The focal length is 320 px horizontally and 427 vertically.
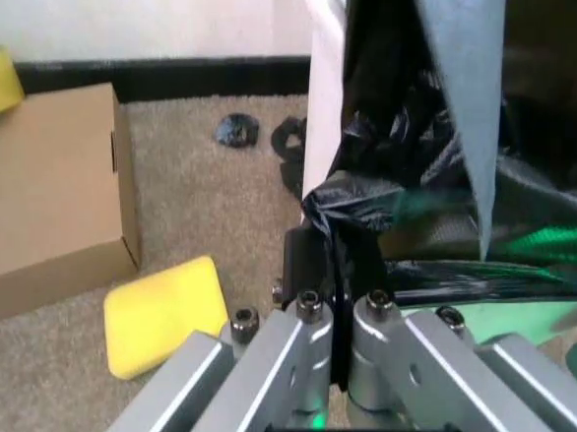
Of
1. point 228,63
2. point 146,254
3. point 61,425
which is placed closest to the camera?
point 61,425

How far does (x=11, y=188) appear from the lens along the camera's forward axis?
32.6 cm

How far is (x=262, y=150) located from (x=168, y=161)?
125 mm

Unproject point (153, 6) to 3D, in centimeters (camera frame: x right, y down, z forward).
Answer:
(-16.6, -19.3, 39.5)

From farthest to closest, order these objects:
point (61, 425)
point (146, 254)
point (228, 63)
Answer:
1. point (228, 63)
2. point (146, 254)
3. point (61, 425)

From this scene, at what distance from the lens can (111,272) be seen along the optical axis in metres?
0.335

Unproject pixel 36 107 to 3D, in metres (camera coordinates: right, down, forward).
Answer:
(-0.292, -0.094, 0.376)

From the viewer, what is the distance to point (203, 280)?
1.059ft

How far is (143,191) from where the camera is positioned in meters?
0.405

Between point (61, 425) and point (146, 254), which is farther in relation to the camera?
point (146, 254)

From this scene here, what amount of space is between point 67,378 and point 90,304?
55mm

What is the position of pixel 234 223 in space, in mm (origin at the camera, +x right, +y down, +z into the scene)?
(-65, 7, 393)

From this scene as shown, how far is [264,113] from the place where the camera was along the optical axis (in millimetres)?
479

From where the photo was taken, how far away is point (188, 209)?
398 mm

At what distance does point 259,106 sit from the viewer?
48.3cm

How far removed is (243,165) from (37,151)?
0.227m

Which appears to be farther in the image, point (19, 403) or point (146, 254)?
point (146, 254)

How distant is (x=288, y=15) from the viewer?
42.9 centimetres

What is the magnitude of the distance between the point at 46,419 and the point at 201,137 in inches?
11.33

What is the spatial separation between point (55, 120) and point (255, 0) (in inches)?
10.24

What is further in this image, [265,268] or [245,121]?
[245,121]

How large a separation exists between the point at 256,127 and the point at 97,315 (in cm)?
26.5

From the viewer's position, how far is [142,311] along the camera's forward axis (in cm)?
30.5
